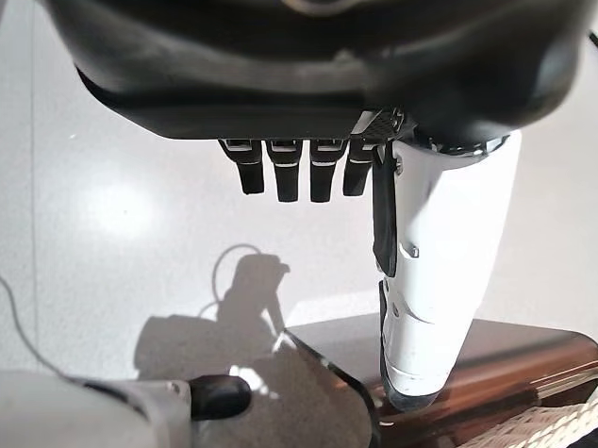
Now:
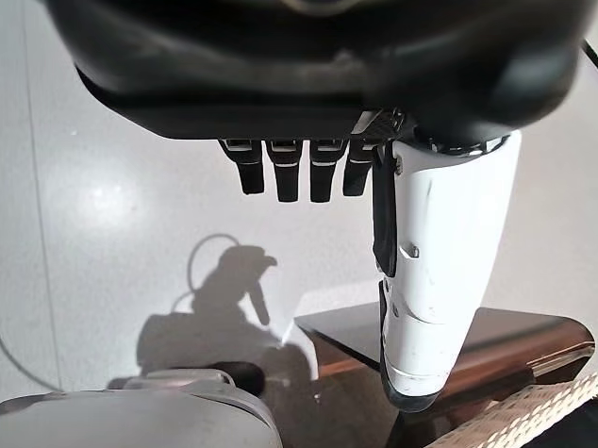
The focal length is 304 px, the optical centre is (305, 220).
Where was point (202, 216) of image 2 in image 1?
[194, 220]
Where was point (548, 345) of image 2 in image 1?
[554, 363]
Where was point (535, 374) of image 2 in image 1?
[540, 396]
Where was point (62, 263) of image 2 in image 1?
[50, 265]
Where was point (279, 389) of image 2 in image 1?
[266, 405]
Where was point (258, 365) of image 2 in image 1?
[245, 378]
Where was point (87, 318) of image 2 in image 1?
[71, 322]
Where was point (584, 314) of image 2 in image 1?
out of view
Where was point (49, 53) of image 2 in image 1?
[54, 61]
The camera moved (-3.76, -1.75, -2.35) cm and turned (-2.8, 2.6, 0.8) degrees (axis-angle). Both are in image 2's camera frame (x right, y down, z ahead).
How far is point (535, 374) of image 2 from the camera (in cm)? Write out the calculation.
Match in image 1: (540, 396)
Lens distortion: small
With the camera's turn undone = (540, 396) rotated by (2.8, -2.6, -0.8) degrees = (515, 368)
Disparity in x = 515 - 535 = -20 px
Pixels from centre = 515 - 305 = 210 px
Depth = (focal length * move right - pixels from centre * move ahead) / disparity = (304 * (-3.76) - 210 * (-2.35)) / (-20) = (-1143.04 - (-493.5)) / (-20) = -649.54 / (-20) = 32.5 cm
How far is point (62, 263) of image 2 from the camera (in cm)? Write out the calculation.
Match in image 1: (50, 265)
Lens distortion: small
With the camera's turn undone = (50, 265) rotated by (2.8, -2.6, -0.8) degrees = (28, 255)
Disparity in x = 28 - 62 = -34 px
Pixels from centre = 28 - 305 = -277 px
Depth = (focal length * move right - pixels from centre * move ahead) / disparity = (304 * (-3.76) - (-277) * (-2.35)) / (-34) = (-1143.04 - 650.95) / (-34) = -1793.99 / (-34) = 52.8 cm
